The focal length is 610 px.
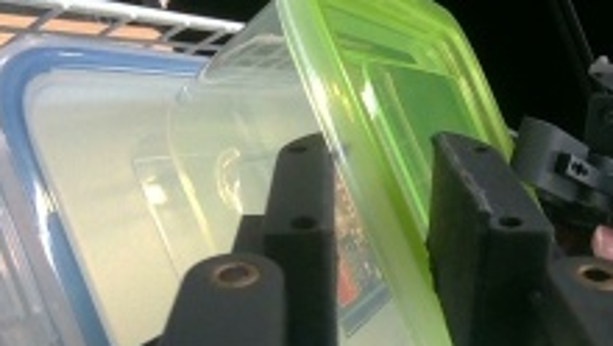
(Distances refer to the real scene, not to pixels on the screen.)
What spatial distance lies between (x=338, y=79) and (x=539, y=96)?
115.9 cm

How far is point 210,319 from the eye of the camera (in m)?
0.07

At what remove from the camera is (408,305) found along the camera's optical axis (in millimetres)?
106

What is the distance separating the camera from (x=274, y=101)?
168mm

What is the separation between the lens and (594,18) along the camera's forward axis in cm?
113.3

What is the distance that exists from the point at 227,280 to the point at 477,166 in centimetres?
4.5

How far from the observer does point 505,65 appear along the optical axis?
1182 mm

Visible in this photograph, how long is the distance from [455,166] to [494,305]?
0.98 inches

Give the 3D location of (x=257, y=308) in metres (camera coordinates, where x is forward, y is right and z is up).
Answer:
(0.067, -0.005, -0.015)

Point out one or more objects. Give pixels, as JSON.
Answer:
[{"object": "blue-rimmed lid", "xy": [29, 171]}]

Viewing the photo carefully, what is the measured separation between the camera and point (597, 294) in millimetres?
67

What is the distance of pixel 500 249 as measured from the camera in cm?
7.6

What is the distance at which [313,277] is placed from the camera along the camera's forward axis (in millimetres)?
79

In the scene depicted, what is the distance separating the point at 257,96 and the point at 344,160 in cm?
6.5

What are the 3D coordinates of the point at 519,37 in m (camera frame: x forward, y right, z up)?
(1.168, 0.417, 0.264)
